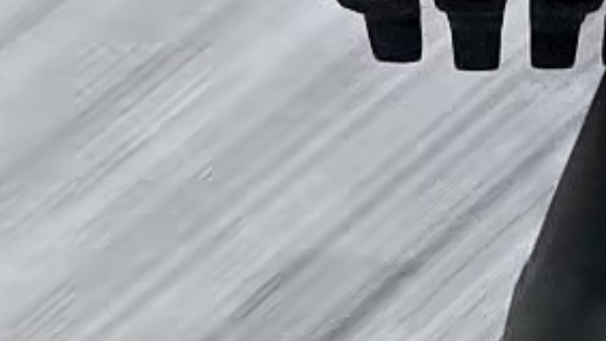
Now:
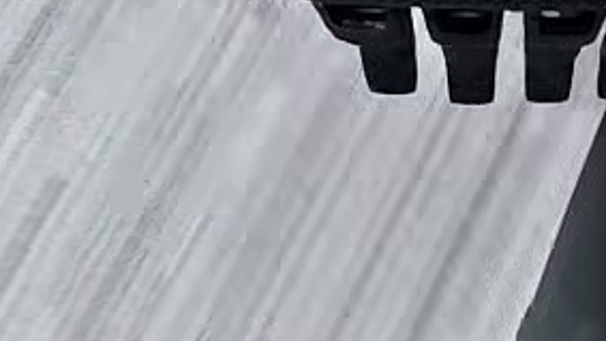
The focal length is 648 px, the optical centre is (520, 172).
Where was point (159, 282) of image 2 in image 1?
[162, 134]
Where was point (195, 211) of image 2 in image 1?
[224, 80]
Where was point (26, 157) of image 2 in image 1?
out of view
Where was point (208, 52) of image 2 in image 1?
out of view
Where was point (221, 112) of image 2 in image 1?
out of view
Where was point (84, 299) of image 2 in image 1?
[81, 119]
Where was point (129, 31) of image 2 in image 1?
out of view
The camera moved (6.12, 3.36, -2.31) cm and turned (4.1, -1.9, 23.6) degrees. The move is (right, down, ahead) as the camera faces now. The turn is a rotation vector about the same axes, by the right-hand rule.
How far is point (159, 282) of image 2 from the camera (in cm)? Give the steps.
In image 1: (162, 134)
Lens distortion: small
Corrected for the turn = (162, 134) rotated by (-4.1, 1.9, -23.6) degrees = (211, 320)
Parallax in x = 211 - 159 = 52 px
Pixels from centre = 211 - 520 = -309 px
Depth = (focal length · move right - pixels from centre · move ahead) / parallax = (648 · 6.12 - (-309) · (-2.31)) / 52 = (3965.76 - 713.79) / 52 = 3251.97 / 52 = 62.5 cm
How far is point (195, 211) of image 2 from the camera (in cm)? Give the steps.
In image 1: (224, 80)
Lens distortion: small
Corrected for the turn = (224, 80) rotated by (-4.1, 1.9, -23.6) degrees = (247, 246)
Parallax in x = 247 - 195 = 52 px
Pixels from centre = 247 - 520 = -273 px
Depth = (focal length · move right - pixels from centre · move ahead) / parallax = (648 · 6.12 - (-273) · (-2.31)) / 52 = (3965.76 - 630.63) / 52 = 3335.13 / 52 = 64.1 cm
